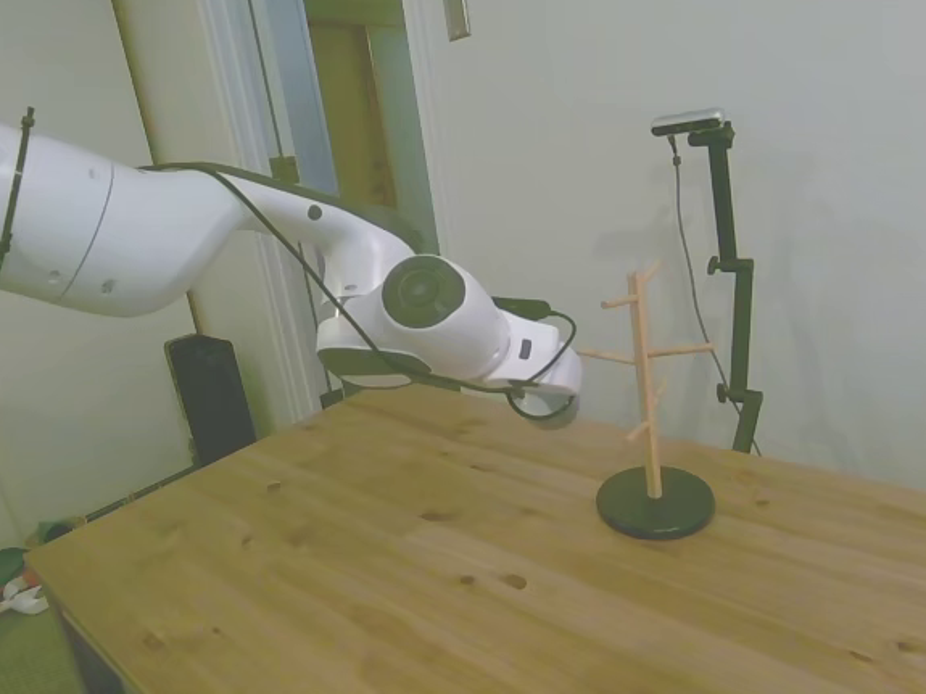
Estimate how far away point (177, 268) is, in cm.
45.2
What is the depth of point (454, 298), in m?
0.529
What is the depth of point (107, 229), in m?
0.413
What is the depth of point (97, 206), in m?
0.415
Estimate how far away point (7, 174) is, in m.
0.384
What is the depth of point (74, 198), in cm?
40.6
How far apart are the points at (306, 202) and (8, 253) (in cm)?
23.1
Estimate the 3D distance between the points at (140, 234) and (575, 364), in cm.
43.6
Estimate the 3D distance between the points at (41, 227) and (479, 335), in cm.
33.0
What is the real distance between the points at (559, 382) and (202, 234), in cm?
36.9
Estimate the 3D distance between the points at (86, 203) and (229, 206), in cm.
10.7
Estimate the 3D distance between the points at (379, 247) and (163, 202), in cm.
20.4
